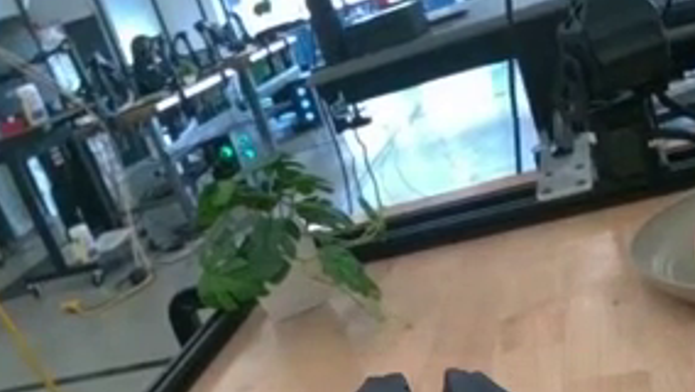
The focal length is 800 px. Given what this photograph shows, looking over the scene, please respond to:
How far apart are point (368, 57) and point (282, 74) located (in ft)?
11.422

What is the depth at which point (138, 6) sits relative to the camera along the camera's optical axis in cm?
499.7

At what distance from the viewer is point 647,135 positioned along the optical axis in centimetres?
69.6

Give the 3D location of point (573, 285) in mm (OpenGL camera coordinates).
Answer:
(163, -65, -568)

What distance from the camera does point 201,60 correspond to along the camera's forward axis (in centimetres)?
481.0

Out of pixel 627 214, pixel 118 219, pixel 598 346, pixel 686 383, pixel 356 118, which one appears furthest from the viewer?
pixel 118 219

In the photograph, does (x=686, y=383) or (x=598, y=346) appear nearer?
(x=686, y=383)

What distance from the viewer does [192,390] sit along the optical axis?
61.3cm

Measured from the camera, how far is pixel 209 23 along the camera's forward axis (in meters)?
5.043

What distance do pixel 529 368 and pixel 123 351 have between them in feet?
9.600

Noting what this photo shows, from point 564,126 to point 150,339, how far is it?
2.729 m

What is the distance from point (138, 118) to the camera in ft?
14.592

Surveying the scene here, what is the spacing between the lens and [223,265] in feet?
2.126

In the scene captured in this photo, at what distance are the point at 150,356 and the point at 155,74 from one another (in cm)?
227.1

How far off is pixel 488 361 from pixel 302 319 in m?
0.221

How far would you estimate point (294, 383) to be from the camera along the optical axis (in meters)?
0.567

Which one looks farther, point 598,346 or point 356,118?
point 356,118

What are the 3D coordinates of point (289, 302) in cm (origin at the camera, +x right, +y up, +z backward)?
(-5.0, -9.3, -67.9)

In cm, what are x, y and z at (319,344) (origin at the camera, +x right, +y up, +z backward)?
(-2.2, -11.7, -61.6)

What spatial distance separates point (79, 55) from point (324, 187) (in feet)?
14.282

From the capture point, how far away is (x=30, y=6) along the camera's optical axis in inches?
183.98

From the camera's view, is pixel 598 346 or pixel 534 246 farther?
pixel 534 246

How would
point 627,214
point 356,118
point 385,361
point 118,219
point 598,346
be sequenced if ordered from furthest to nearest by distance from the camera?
point 118,219 > point 356,118 > point 627,214 > point 385,361 > point 598,346
